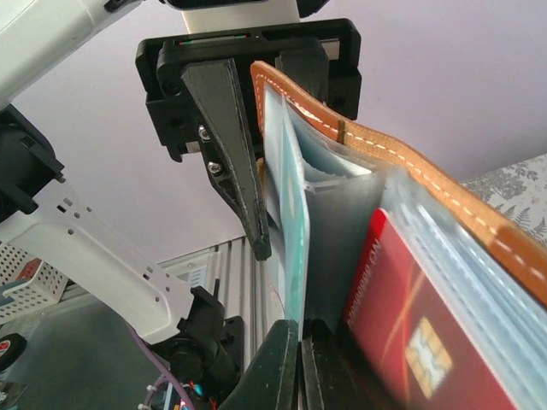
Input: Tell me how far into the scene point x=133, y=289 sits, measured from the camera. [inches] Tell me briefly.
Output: The z-distance from the camera to point x=133, y=289 is 15.1 in.
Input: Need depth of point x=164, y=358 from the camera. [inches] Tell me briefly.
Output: From the lens, point x=164, y=358 is about 17.1 in away.
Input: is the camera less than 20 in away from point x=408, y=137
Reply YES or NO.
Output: NO
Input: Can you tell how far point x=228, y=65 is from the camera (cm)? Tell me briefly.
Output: Seen from the camera, point x=228, y=65 lies at a depth of 14.7 cm.
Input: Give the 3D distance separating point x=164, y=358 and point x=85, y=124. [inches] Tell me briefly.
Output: The straight-line distance between point x=164, y=358 and point x=85, y=124 is 16.1 in.
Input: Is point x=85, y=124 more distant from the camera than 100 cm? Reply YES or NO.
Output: NO
